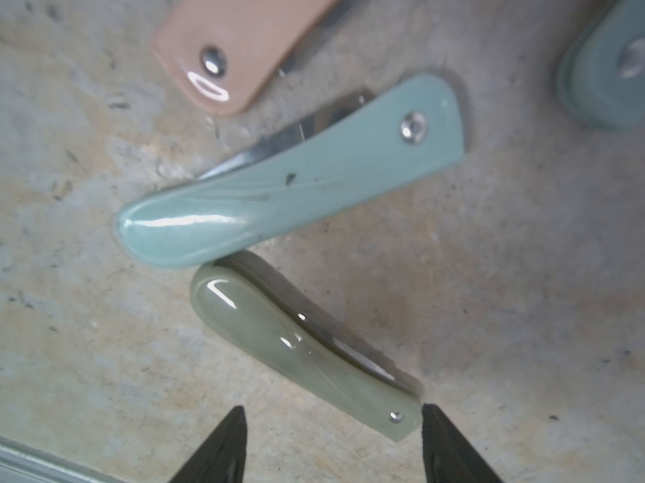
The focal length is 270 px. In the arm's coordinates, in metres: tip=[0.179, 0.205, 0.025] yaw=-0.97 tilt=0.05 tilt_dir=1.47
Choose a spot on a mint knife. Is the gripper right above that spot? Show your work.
Mint knife: at (290, 197)
Where the gripper would land: (339, 392)
Gap right in the picture ≈ -0.014 m
Gap up in the picture ≈ 0.069 m
Picture right, in the arm's axes = (cos(yaw), sin(yaw)) = (cos(-0.97), sin(-0.97)) = (0.565, -0.825)
Picture up, in the arm's axes = (-sin(yaw), cos(yaw)) = (0.825, 0.565)
Move = gap right × picture right + gap up × picture up = -0.014 × (0.565, -0.825) + 0.069 × (0.825, 0.565) = (0.049, 0.051) m
Target = tip + move = (0.179, 0.205) + (0.049, 0.051) = (0.228, 0.256) m
Distance to move = √(0.049² + 0.051²) = 0.071 m
Lined up (within 0.02 m)? 0.071 ≥ 0.02, so no
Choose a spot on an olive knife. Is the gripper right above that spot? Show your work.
Olive knife: at (302, 355)
Where the gripper would land: (339, 392)
Gap right in the picture ≈ -0.013 m
Gap up in the picture ≈ 0.018 m
Picture right, in the arm's axes = (cos(yaw), sin(yaw)) = (cos(-0.97), sin(-0.97)) = (0.565, -0.825)
Picture up, in the arm's axes = (-sin(yaw), cos(yaw)) = (0.825, 0.565)
Move = gap right × picture right + gap up × picture up = -0.013 × (0.565, -0.825) + 0.018 × (0.825, 0.565) = (0.008, 0.021) m
Target = tip + move = (0.179, 0.205) + (0.008, 0.021) = (0.187, 0.226) m
Distance to move = √(0.008² + 0.021²) = 0.022 m
Lined up (within 0.02 m)? 0.022 ≥ 0.02, so no
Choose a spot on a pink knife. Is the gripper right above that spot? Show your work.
Pink knife: at (231, 50)
Where the gripper would land: (339, 392)
Gap right in the picture ≈ -0.025 m
Gap up in the picture ≈ 0.100 m
Picture right, in the arm's axes = (cos(yaw), sin(yaw)) = (cos(-0.97), sin(-0.97)) = (0.565, -0.825)
Picture up, in the arm's axes = (-sin(yaw), cos(yaw)) = (0.825, 0.565)
Move = gap right × picture right + gap up × picture up = -0.025 × (0.565, -0.825) + 0.100 × (0.825, 0.565) = (0.068, 0.077) m
Target = tip + move = (0.179, 0.205) + (0.068, 0.077) = (0.247, 0.282) m
Distance to move = √(0.068² + 0.077²) = 0.103 m
Lined up (within 0.02 m)? 0.103 ≥ 0.02, so no
